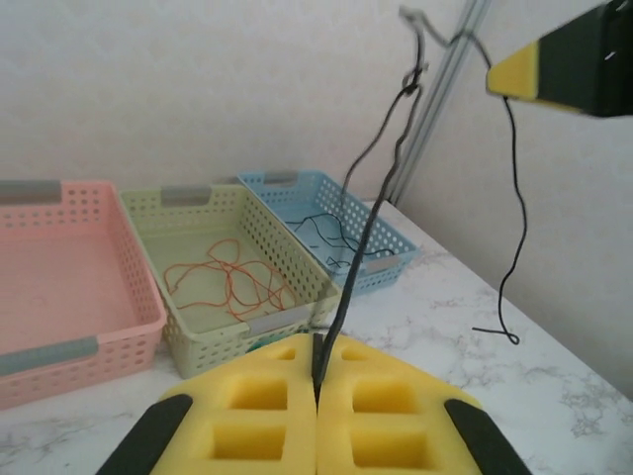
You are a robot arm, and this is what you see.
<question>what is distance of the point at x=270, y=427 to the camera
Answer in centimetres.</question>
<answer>5.9</answer>
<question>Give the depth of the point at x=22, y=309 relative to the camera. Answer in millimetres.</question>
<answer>435</answer>
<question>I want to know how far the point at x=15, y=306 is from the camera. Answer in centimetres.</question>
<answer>43.7</answer>
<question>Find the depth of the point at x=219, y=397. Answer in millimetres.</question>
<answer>66</answer>
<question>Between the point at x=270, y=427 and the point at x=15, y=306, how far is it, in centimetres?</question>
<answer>50.8</answer>
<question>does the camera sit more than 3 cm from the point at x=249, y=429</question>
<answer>Yes.</answer>
